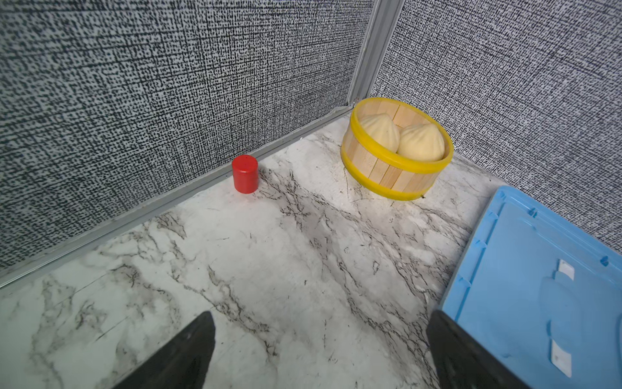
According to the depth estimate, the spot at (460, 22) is 0.400 metres from the camera.
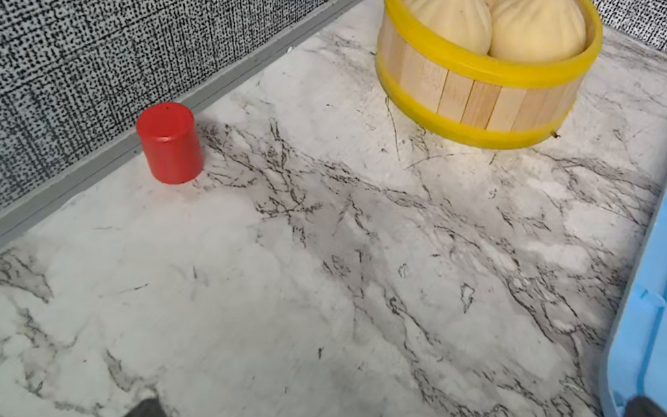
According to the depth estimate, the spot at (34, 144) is 0.326 metres from the camera.
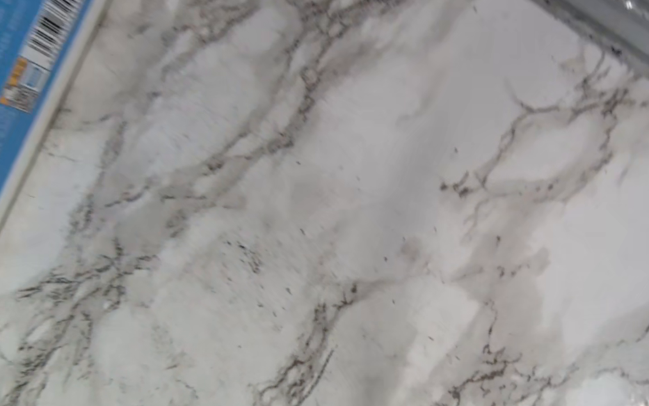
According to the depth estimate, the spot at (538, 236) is 0.213 metres from the camera.
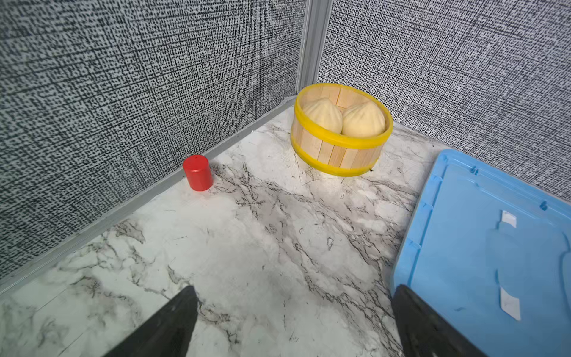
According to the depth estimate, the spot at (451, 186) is 0.332 metres from the camera.
